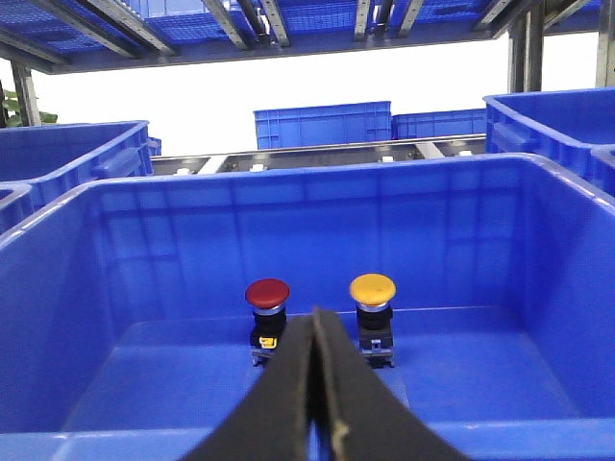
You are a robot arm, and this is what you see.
3D dist the red button at 265,293 to the blue crate at 125,279:
166 mm.
the red button at 265,293 width, estimated:
37 mm.
the yellow button at 370,288 width, estimated:
37 mm.
the yellow button at 370,288 camera range:
389 mm.
